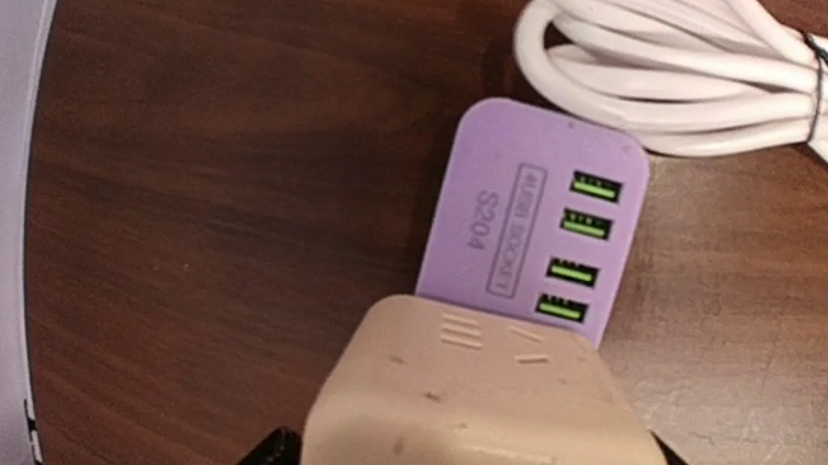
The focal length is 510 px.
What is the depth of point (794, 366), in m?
0.147
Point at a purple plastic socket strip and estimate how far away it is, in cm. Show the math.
Pixel: (541, 197)
Edge pixels: (441, 191), (630, 244)
Span in pixels = √((630 − 441)² + (244 − 191)²) = 196 px
Physical span ≈ 4.7 cm
Distance from the camera = focal length × physical span ÷ span in pixels = 510 × 4.7 ÷ 196 = 12.2 cm
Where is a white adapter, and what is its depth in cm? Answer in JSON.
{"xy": [464, 426], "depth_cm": 6.3}
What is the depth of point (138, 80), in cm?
16.3
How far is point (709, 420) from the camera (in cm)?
15.0
